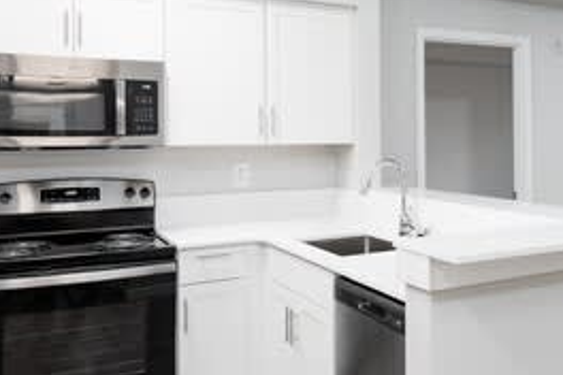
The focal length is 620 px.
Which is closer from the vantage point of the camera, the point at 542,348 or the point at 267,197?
the point at 542,348

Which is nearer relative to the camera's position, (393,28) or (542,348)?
(542,348)

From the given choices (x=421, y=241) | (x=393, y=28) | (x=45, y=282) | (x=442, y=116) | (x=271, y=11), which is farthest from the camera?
(x=442, y=116)

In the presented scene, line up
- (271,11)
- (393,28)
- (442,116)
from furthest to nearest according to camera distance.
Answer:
(442,116) → (393,28) → (271,11)

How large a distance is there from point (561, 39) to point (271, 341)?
3159 millimetres

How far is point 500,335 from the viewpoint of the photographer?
173 cm

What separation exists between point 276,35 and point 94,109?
3.22 ft

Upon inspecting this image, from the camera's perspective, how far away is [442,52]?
5.72 meters

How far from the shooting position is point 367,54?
3.54 meters

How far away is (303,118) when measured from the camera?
345 cm

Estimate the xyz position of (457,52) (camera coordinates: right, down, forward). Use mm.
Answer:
(1683, -1295, 5701)

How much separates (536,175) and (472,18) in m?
1.26

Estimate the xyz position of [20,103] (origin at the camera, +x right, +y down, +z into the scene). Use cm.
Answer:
(-108, -37, 292)

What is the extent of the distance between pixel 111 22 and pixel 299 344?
5.64ft

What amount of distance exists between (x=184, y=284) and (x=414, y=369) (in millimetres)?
1467

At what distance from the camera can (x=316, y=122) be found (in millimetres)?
3481

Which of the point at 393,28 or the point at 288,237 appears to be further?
the point at 393,28

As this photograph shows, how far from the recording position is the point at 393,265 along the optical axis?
228 cm

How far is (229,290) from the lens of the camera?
3062 millimetres

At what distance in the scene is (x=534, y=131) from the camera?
435 centimetres

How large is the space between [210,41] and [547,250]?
7.03ft

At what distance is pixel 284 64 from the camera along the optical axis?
340cm

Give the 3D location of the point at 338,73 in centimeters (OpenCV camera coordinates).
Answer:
(33, -65, 351)
